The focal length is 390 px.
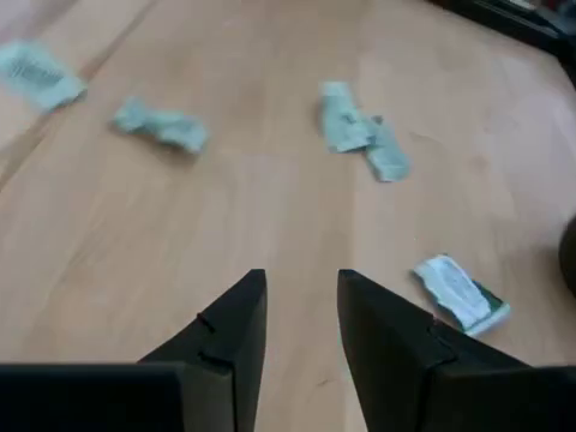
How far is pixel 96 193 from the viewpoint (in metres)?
0.198

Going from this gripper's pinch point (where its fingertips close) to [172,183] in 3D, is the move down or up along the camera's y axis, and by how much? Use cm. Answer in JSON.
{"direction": "up", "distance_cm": 3.8}

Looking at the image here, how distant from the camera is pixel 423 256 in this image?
258mm

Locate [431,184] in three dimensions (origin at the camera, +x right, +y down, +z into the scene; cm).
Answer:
(11.0, -2.4, 30.9)

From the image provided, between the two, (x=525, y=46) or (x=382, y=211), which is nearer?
(x=382, y=211)

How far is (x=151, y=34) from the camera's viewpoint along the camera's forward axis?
0.298 m

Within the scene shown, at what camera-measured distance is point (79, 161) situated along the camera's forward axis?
20.6cm

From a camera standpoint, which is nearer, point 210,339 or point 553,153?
point 210,339

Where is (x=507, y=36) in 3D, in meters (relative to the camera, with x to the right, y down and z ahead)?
(0.312, -0.257, 0.579)

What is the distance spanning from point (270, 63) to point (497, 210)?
0.220 meters

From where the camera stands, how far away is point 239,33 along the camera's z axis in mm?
345

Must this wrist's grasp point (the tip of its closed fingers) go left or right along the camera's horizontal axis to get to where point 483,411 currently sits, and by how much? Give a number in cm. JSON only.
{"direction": "right", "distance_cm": 2.0}

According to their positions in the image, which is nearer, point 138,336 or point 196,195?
point 138,336

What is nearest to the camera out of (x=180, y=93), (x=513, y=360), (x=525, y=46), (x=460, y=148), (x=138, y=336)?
(x=513, y=360)

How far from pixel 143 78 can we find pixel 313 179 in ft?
0.451

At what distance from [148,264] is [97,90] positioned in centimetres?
13.0

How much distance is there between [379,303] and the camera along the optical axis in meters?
0.082

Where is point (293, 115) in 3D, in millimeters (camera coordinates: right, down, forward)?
(4, -77, 300)

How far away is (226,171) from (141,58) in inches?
4.58

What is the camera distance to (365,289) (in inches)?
3.49

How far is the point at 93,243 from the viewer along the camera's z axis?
182mm

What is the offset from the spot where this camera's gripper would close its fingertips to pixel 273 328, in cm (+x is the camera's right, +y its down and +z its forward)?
(-1.0, 3.6, 8.1)

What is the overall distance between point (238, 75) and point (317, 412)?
24.4 cm

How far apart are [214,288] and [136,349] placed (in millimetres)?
46

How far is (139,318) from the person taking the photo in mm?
169

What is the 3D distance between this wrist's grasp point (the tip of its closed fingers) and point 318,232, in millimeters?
131

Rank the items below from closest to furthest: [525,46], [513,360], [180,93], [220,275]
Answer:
[513,360] → [220,275] → [180,93] → [525,46]
